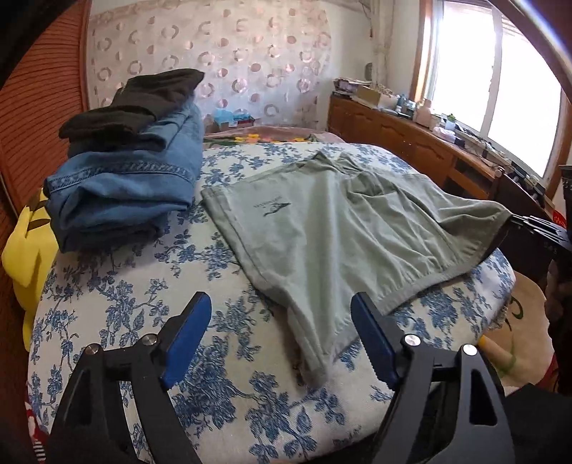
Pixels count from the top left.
Let me know the depth of the blue-floral bed cover at (143, 286). In mm, please. 174 mm
For point (376, 242) and point (427, 183), whose distance to the camera is larger? point (427, 183)
As seen in the photo, which lies farther from the camera: point (312, 346) or point (263, 199)? point (263, 199)
Is point (259, 402) or is point (146, 278) the farther one from the camera? point (146, 278)
Along the viewing direction, how far away is point (254, 374)? In mm, please. 133 mm
